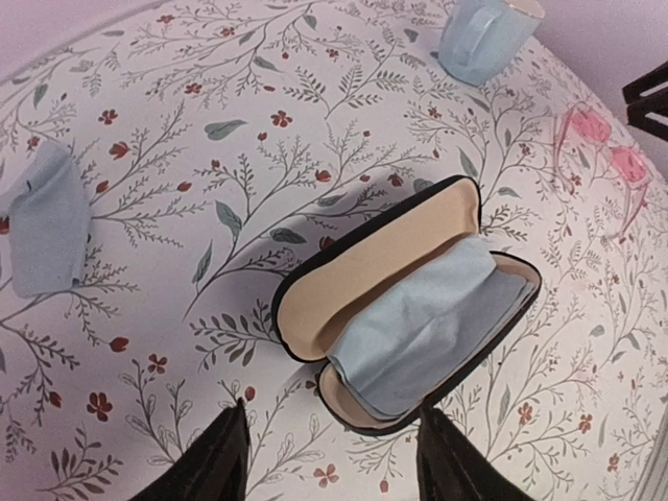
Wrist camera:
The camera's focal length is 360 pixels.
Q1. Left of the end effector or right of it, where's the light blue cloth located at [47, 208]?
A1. left

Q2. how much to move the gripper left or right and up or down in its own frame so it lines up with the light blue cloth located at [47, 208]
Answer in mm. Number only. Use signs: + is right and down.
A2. (-197, -28)

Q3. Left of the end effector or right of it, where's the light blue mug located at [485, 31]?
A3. right

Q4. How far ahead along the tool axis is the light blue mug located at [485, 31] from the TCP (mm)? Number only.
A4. 256

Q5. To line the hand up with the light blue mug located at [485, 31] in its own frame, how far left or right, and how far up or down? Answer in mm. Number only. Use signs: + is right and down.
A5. (138, -149)

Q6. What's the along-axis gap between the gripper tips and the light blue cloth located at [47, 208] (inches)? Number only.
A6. 4.8

